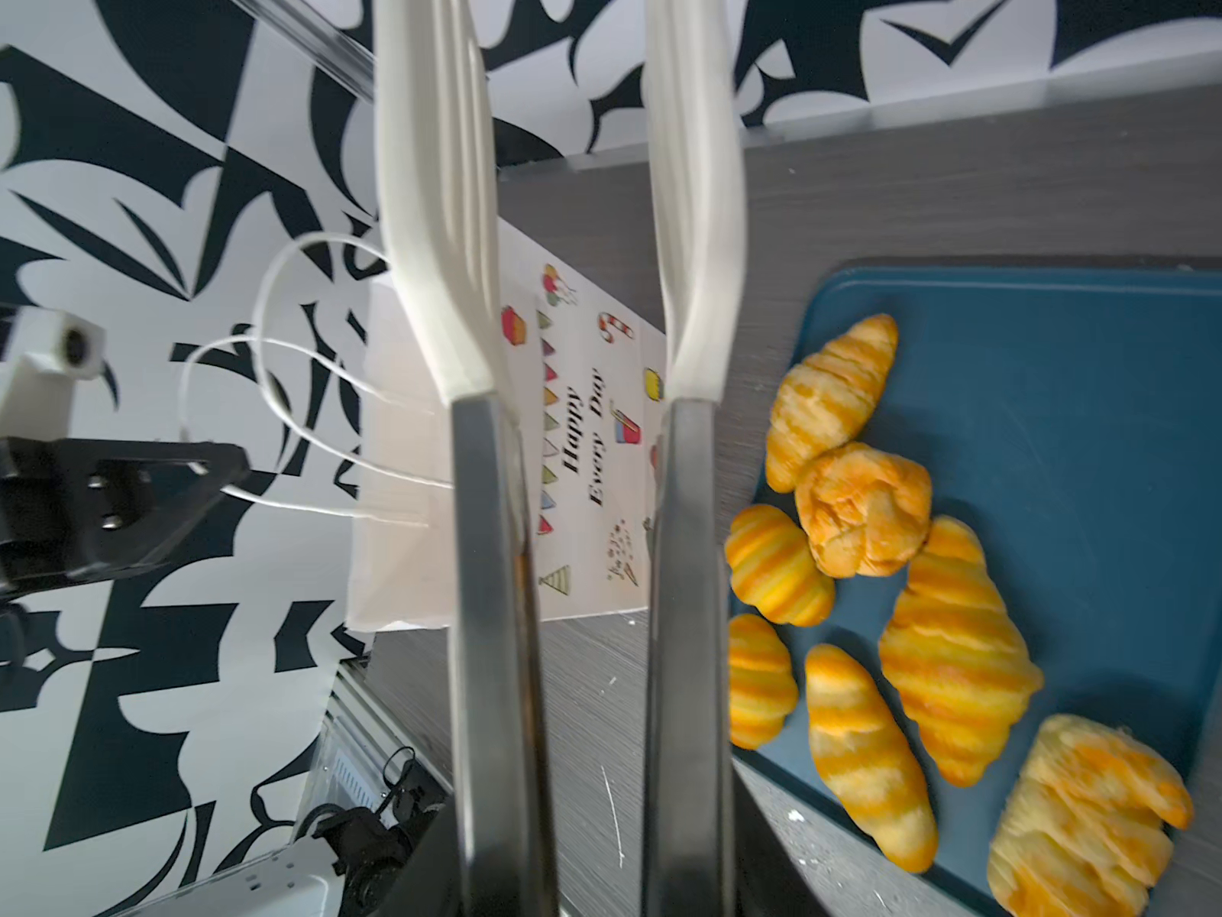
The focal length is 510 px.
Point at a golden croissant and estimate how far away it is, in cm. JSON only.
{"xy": [831, 390], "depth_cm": 37.4}
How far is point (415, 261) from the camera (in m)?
0.070
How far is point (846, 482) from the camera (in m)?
0.358
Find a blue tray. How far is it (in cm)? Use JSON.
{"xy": [1091, 399], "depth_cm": 32.2}
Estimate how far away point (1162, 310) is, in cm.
30.9
